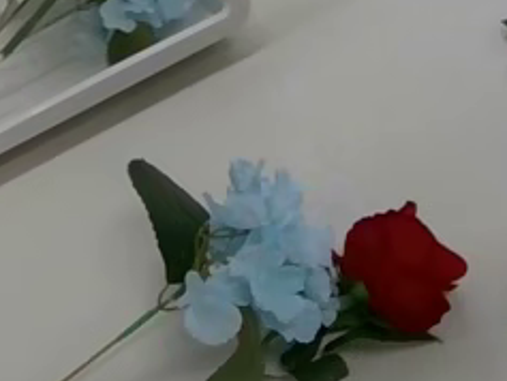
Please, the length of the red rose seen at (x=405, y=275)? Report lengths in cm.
7.7 centimetres
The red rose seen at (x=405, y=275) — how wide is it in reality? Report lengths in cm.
5.5 centimetres
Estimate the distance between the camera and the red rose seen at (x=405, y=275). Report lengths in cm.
51.0 centimetres
